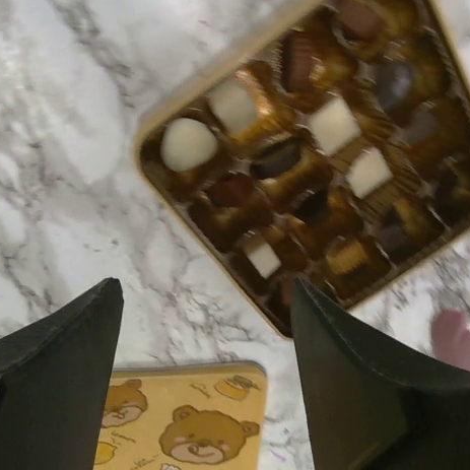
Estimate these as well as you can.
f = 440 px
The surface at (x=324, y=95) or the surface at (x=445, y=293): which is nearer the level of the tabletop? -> It's the surface at (x=445, y=293).
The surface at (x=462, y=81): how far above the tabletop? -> Its height is 5.4 cm.
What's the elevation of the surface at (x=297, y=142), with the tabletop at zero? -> It's 2.9 cm up.
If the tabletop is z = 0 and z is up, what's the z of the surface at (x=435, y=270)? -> It's 0.0 cm up.
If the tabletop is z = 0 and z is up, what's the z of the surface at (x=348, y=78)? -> Its height is 3.0 cm.
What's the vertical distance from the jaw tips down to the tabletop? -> I'd estimate 16.7 cm.
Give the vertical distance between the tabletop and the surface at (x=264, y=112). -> Its height is 3.3 cm.
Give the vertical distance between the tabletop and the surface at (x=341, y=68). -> Its height is 2.9 cm.
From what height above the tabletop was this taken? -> The camera is at 29.4 cm.
